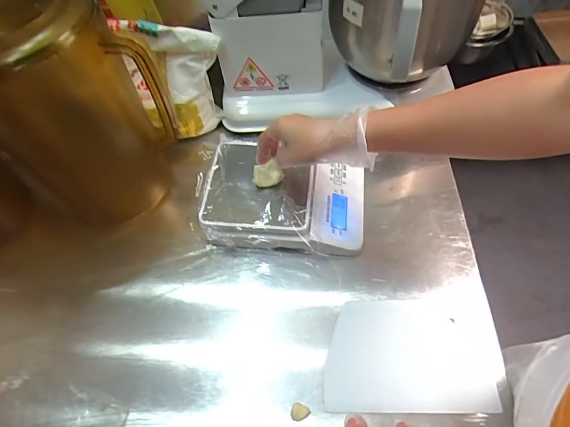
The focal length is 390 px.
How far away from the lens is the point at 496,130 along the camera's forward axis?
0.362m

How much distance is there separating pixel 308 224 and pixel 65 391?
1.167ft

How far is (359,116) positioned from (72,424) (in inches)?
18.51

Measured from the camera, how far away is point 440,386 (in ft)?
1.438

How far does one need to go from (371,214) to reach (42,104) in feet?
1.472

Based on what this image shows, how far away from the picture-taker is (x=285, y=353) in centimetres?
46.7

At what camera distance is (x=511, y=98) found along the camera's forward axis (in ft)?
1.141

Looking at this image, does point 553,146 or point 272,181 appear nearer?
point 553,146

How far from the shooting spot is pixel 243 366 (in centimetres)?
46.0

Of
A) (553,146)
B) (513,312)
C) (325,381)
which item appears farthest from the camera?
(513,312)

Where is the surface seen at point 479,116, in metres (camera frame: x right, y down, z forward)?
(0.183, -0.091, 0.364)

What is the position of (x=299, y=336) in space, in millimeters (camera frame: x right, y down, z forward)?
(18, 151, 476)

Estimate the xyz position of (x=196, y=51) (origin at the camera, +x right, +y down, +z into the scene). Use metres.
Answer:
(-0.132, -0.242, 0.577)

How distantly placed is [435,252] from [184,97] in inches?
17.52

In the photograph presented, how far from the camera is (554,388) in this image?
14.07 inches

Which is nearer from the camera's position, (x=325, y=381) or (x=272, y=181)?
(x=325, y=381)

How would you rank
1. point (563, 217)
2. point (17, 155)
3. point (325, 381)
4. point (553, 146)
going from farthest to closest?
1. point (563, 217)
2. point (17, 155)
3. point (325, 381)
4. point (553, 146)

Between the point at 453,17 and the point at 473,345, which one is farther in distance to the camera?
the point at 453,17

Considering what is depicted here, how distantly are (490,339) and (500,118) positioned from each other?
26.5cm

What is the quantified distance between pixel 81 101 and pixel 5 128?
0.322 feet

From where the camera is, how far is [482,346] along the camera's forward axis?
1.509ft

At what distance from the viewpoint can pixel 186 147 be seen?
70.7 centimetres

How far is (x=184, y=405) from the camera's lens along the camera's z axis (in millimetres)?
440
